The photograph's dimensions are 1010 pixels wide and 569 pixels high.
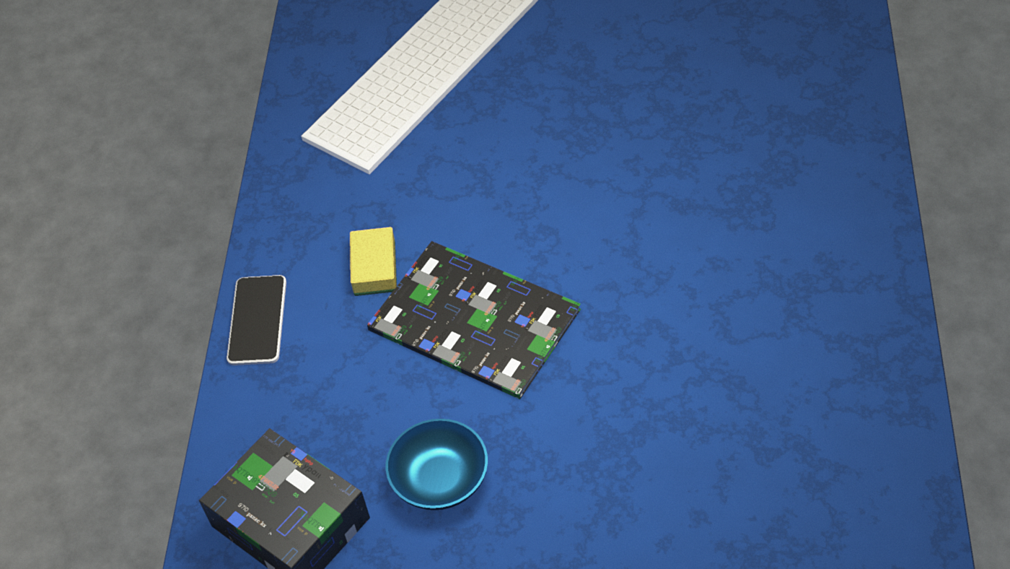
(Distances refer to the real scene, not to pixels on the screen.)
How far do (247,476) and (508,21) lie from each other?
0.896m

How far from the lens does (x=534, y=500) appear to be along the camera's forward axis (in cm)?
185.7

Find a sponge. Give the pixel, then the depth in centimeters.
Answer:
(373, 261), 206.6 centimeters

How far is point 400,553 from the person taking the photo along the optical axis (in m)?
1.828

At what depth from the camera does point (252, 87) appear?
3.650 meters

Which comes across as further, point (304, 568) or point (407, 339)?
point (407, 339)

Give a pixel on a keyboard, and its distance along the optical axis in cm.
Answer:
[412, 79], 229.6 cm

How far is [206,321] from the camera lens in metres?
3.228

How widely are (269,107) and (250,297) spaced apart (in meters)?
0.372

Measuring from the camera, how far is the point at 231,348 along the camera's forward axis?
6.647ft

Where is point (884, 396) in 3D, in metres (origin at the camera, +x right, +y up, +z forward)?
(0.481, -0.142, 1.907)

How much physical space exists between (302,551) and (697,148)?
841mm

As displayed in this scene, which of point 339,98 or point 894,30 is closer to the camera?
point 339,98

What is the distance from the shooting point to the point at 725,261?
6.750 ft

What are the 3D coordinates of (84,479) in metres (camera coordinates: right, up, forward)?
(-0.844, -0.390, 3.012)

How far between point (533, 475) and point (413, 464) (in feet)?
0.500

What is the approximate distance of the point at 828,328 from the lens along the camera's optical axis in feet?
6.485

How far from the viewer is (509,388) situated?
194.6 cm

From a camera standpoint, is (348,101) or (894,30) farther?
(894,30)
